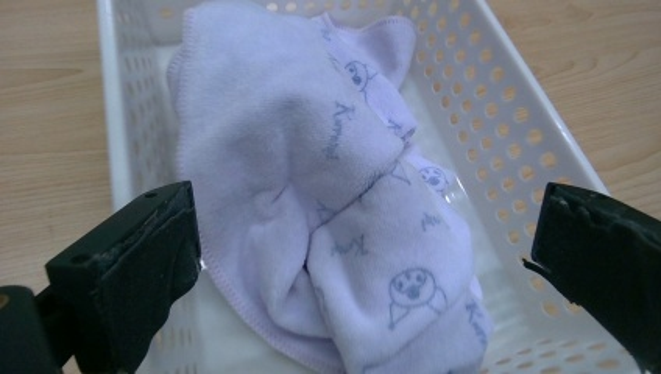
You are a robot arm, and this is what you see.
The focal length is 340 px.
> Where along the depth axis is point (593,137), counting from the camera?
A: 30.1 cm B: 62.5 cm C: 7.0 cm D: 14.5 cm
A
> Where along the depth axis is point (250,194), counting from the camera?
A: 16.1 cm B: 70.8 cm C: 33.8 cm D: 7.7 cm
A
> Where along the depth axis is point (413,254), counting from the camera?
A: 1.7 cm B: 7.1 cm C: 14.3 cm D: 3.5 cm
C
